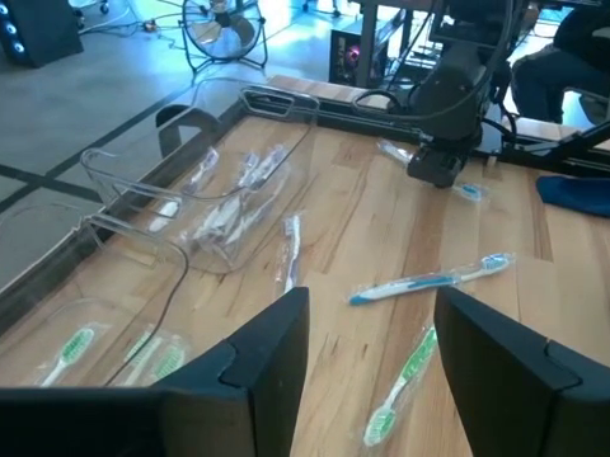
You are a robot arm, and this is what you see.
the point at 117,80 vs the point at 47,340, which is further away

point at 117,80

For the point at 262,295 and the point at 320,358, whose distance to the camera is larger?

point at 262,295

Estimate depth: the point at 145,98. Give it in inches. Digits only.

120.0

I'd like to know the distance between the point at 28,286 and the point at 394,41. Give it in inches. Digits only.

117.3

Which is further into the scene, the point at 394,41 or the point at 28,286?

point at 394,41

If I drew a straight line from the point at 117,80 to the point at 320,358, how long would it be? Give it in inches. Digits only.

137.0

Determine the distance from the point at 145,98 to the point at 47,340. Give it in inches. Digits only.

118.1

